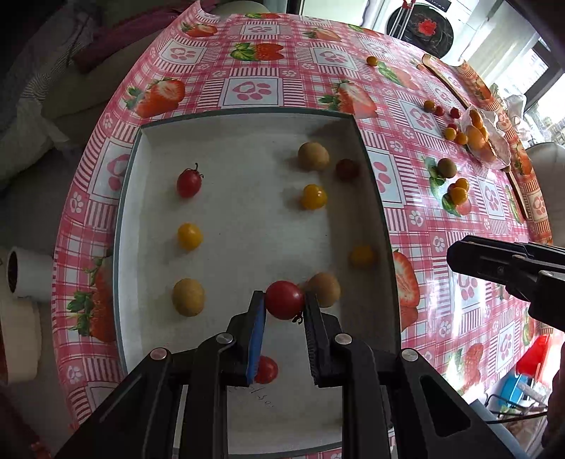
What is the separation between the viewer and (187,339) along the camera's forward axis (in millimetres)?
148

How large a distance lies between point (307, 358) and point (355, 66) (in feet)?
1.351

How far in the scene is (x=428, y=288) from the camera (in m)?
0.184

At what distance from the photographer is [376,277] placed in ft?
0.543

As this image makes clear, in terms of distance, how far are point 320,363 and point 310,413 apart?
0.410ft

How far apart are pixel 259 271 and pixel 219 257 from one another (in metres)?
0.033

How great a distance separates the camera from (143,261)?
159 millimetres

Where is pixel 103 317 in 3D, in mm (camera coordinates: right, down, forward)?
(-162, 68, 136)

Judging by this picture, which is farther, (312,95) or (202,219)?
(312,95)

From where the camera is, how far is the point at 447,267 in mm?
192

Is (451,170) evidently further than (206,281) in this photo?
Yes

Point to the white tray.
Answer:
(244, 141)

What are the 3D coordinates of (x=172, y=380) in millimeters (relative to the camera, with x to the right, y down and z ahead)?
(-41, 50, 59)

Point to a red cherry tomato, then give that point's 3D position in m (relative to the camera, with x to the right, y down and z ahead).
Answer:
[284, 299], at (0.000, 0.031, 0.112)

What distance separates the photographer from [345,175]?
188mm

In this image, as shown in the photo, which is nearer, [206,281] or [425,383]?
[425,383]

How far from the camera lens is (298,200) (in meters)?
0.185

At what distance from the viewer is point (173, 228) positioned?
16.8 cm

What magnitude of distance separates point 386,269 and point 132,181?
223mm
